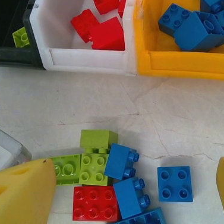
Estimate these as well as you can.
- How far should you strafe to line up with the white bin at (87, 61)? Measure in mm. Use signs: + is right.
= -53
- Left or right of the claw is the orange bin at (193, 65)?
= right
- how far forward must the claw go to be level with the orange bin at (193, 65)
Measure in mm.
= 152
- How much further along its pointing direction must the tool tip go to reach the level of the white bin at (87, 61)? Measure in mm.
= 184
